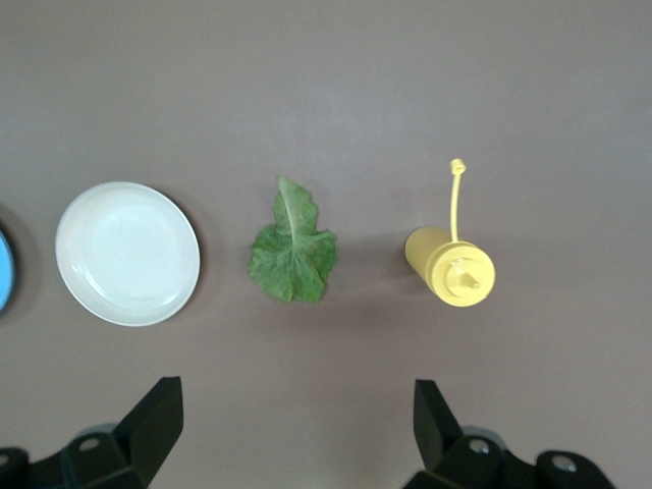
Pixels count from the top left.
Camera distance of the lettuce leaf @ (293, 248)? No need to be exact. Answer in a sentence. It's 528 mm away.
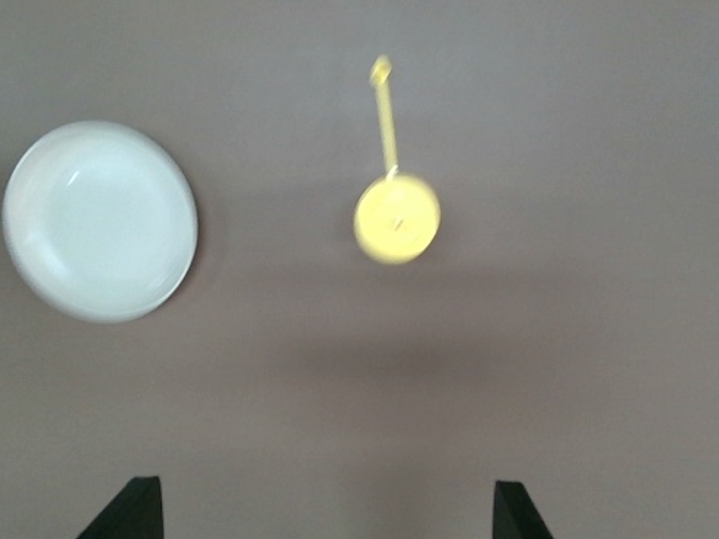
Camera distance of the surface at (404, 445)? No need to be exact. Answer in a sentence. It's 638 mm away.
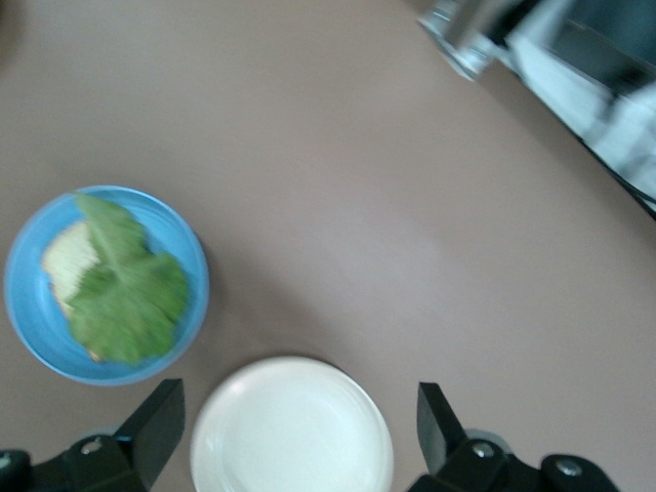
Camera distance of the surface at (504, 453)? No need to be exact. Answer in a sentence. It's 105 mm away.
